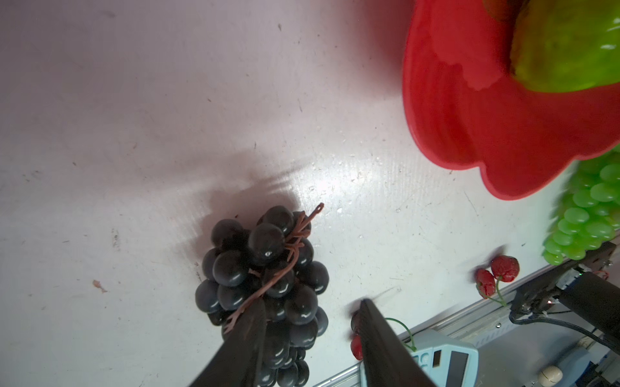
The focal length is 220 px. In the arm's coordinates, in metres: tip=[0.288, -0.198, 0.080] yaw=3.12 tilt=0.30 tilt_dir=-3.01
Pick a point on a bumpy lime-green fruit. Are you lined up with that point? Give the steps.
Bumpy lime-green fruit: pixel (565, 53)
Where the gripper would land: (297, 278)
Gap right in the image ≈ 0.154 m
Gap up in the image ≈ 0.102 m
Image right, in the arm's axes = (cos(yaw), sin(yaw)) = (cos(3.12), sin(3.12)) = (-1.000, 0.022)
Image up, in the arm's axes = (-sin(yaw), cos(yaw)) = (-0.022, -1.000)
Move = gap right × image right + gap up × image up = 0.154 × (-1.000, 0.022) + 0.102 × (-0.022, -1.000) = (-0.156, -0.099) m
Goal = tip + move = (0.288, -0.198) + (-0.156, -0.099) = (0.132, -0.297) m
Length of the move = √((-0.156)² + (-0.099)²) = 0.185 m
Lined up (within 0.02 m)? 0.185 ≥ 0.02, so no
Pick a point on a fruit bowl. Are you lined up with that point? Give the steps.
Fruit bowl: pixel (507, 129)
Where the gripper would land: (297, 278)
Gap right in the image ≈ 0.163 m
Gap up in the image ≈ 0.060 m
Image right, in the arm's axes = (cos(yaw), sin(yaw)) = (cos(3.12), sin(3.12)) = (-1.000, 0.022)
Image up, in the arm's axes = (-sin(yaw), cos(yaw)) = (-0.022, -1.000)
Move = gap right × image right + gap up × image up = 0.163 × (-1.000, 0.022) + 0.060 × (-0.022, -1.000) = (-0.164, -0.056) m
Goal = tip + move = (0.288, -0.198) + (-0.164, -0.056) = (0.124, -0.254) m
Length of the move = √((-0.164)² + (-0.056)²) = 0.173 m
Lined up (within 0.02 m)? 0.173 ≥ 0.02, so no
